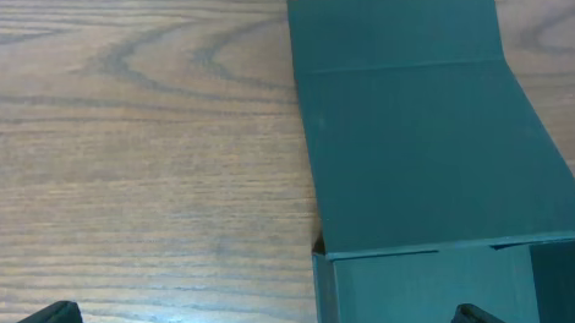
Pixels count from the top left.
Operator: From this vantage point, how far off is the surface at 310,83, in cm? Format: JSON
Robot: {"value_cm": 37.1}
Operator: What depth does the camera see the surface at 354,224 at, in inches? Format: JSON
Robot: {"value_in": 11.2}
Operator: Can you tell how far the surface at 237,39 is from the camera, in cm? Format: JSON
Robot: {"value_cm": 38.1}
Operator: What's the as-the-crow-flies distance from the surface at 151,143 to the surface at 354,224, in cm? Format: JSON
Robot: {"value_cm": 19.8}
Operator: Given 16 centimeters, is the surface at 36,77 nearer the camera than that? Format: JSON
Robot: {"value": false}
